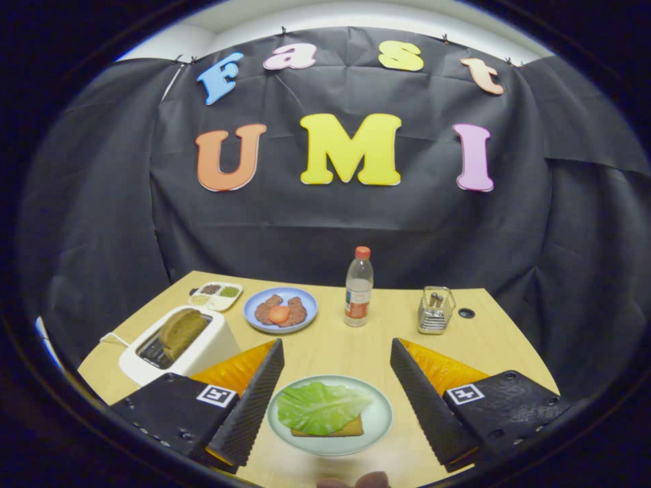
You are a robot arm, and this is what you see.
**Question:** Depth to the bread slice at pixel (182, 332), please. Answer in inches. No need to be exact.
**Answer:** About 10 in

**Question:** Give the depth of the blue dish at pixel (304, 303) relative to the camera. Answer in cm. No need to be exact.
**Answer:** About 61 cm

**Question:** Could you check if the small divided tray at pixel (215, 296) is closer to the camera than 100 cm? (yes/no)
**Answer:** Yes

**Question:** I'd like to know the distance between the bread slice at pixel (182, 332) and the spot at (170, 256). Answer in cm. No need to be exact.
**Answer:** About 84 cm

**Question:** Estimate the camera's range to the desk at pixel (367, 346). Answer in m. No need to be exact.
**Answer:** About 0.45 m

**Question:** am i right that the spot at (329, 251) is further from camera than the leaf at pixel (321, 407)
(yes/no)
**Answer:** Yes

